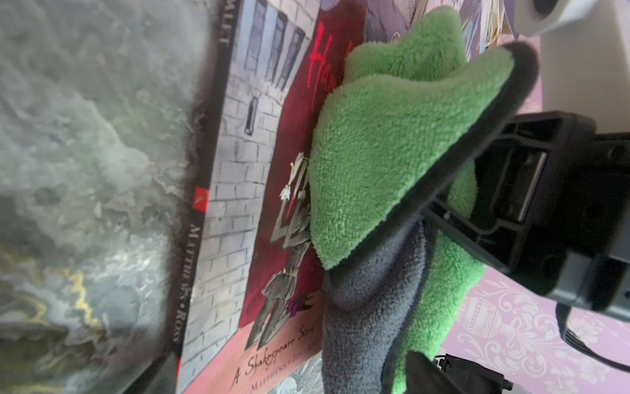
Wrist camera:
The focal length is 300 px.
**By what amount is the cloth near (398, 157) deeper than the counter near (7, 166)? I need it in cm. Number only.**
5.3

**Is the book near (251, 214) out past 6 cm from the camera? (yes/no)**
yes

**In this picture, how far from the camera is the point at (22, 370)? I need it in cm. Number only.**
6.4

**between the point at (262, 114) and the point at (596, 146) which is further from camera**
point at (596, 146)

